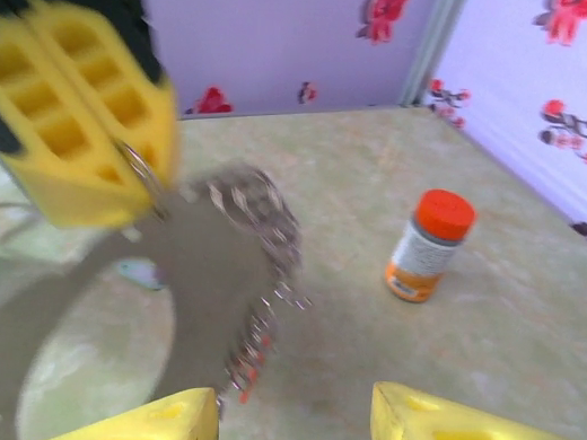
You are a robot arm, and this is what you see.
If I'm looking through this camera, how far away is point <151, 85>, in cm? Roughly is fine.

13 cm

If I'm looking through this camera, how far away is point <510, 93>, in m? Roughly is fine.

0.71 m

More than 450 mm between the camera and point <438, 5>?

yes

